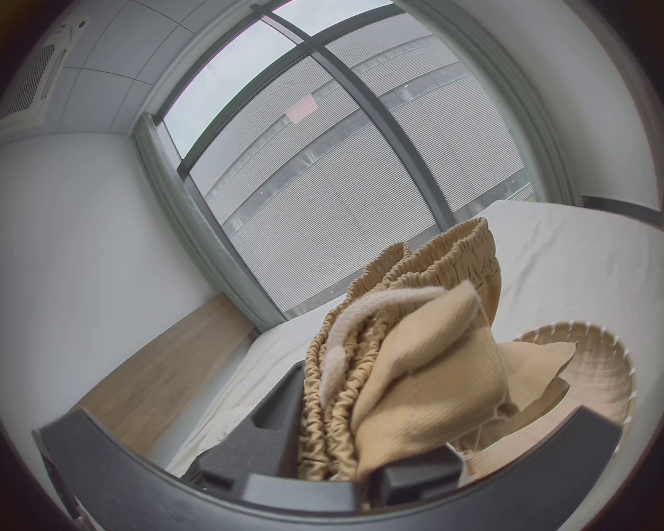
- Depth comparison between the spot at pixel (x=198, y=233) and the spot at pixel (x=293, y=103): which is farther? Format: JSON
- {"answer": "spot at pixel (x=198, y=233)"}
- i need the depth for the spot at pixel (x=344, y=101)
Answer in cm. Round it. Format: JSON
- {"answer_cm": 92}
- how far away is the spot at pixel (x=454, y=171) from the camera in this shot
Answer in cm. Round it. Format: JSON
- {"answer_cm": 87}
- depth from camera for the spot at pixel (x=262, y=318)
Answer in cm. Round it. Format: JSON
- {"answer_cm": 134}
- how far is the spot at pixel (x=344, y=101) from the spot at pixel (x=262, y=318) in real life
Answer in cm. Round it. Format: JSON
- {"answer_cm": 165}
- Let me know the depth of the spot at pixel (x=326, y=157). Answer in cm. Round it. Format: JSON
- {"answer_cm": 106}
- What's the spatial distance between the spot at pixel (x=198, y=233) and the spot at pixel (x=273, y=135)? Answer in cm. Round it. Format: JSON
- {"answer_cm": 89}
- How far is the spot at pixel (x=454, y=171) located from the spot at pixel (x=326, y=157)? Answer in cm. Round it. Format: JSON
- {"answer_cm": 79}
